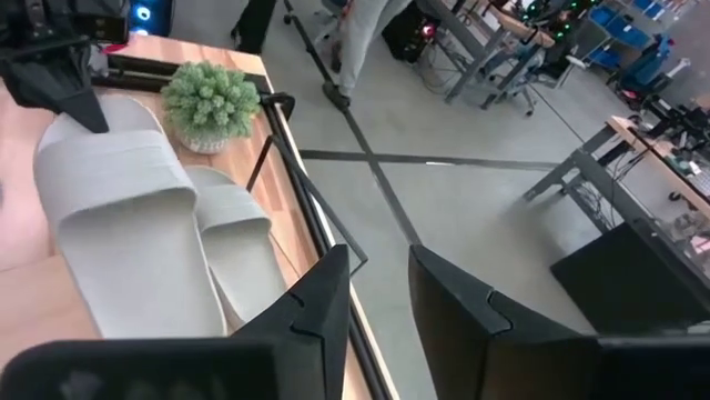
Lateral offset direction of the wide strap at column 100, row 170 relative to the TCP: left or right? left
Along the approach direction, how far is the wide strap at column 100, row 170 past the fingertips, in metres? approx. 0.16 metres
